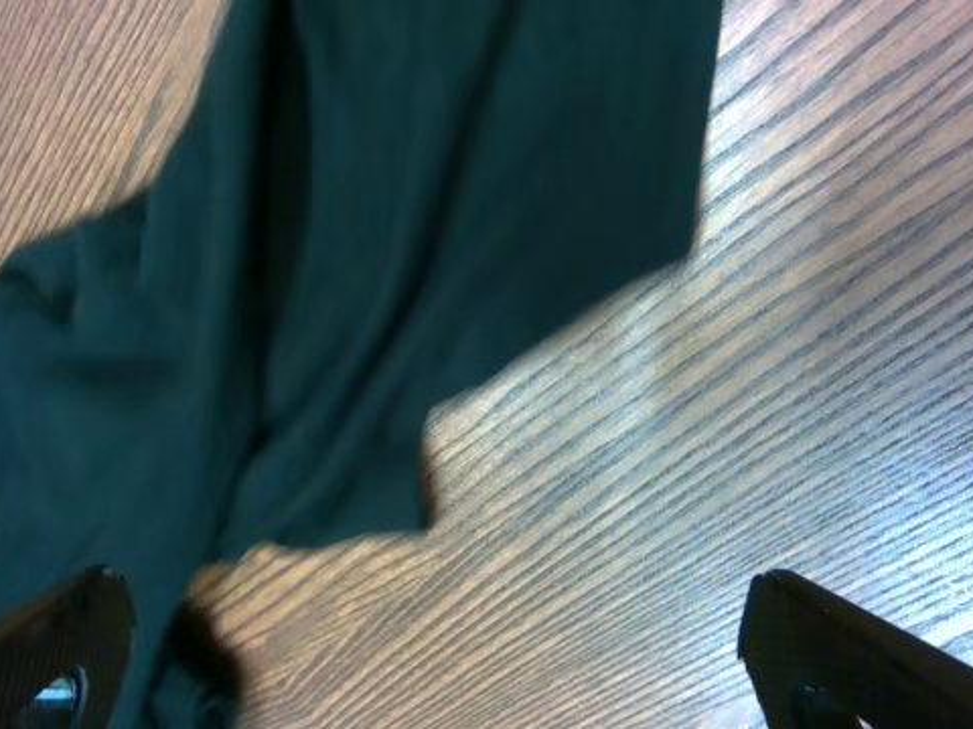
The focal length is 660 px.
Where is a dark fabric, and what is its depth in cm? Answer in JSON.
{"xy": [146, 408], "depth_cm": 25.7}
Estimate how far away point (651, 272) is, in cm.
18.3
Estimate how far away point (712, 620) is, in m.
0.203
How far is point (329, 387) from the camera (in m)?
0.224
